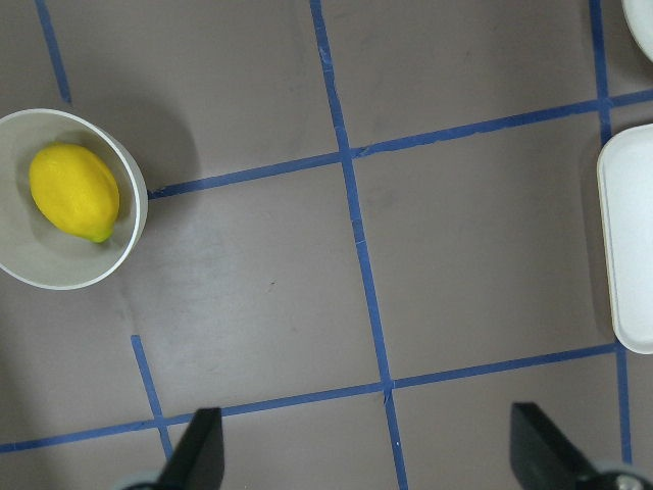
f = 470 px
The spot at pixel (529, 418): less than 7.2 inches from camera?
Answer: Yes
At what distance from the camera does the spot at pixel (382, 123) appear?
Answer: 17.1 inches
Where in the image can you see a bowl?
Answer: (61, 267)
